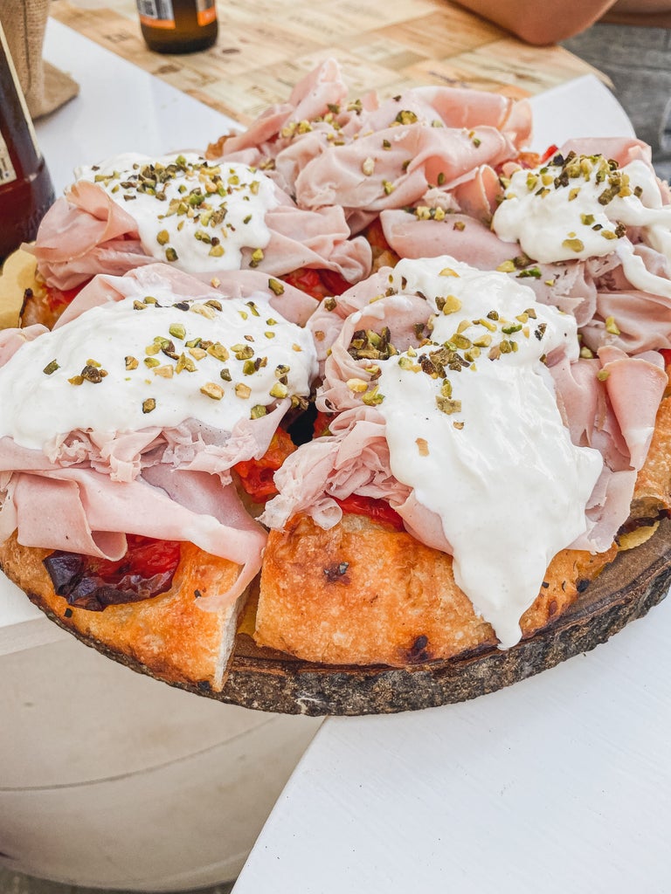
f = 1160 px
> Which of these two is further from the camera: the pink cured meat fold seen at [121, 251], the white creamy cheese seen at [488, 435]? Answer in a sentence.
Of the pair the pink cured meat fold seen at [121, 251] and the white creamy cheese seen at [488, 435], the one farther out is the pink cured meat fold.
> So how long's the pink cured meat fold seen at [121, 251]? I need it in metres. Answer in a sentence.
The longest visible dimension of the pink cured meat fold seen at [121, 251] is 0.131 m.
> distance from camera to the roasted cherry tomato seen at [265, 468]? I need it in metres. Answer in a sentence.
The distance from the camera to the roasted cherry tomato seen at [265, 468] is 0.381 m.
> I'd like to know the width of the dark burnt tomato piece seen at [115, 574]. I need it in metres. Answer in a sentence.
Edge to edge, the dark burnt tomato piece seen at [115, 574] spans 0.021 m.
